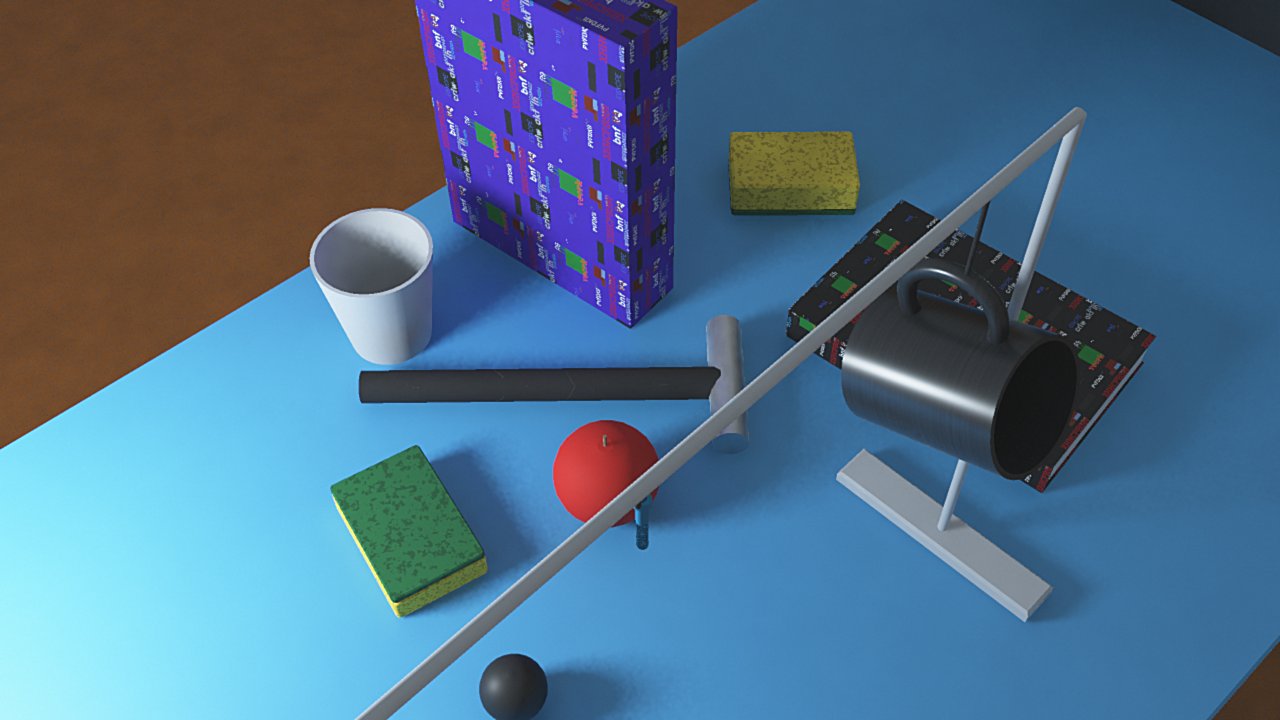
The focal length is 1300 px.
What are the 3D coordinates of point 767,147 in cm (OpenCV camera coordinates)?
(10.7, -17.9, 109.4)

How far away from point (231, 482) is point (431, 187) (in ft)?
3.72

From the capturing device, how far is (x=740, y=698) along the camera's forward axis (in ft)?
2.71

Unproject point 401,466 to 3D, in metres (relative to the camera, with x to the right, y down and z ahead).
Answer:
(-0.166, 0.074, 0.906)

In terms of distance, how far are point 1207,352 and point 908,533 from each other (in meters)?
0.30

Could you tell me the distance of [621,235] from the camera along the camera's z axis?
939 millimetres

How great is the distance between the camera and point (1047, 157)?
1134mm

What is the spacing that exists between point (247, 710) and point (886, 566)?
0.43 meters

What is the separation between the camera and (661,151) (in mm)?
910

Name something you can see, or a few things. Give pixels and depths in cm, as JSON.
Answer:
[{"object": "cup", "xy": [373, 267], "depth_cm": 100.3}, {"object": "bolt", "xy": [643, 523], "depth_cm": 49.4}]

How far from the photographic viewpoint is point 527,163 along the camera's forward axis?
0.96 metres

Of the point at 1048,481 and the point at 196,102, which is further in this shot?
the point at 196,102

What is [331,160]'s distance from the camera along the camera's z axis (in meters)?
2.05

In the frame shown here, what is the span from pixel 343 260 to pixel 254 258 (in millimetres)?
999

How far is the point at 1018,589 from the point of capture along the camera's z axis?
85.8 cm

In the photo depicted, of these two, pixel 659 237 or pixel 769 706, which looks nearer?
pixel 769 706

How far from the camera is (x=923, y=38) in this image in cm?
123.8

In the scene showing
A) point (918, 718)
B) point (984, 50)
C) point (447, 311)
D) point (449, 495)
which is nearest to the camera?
point (918, 718)
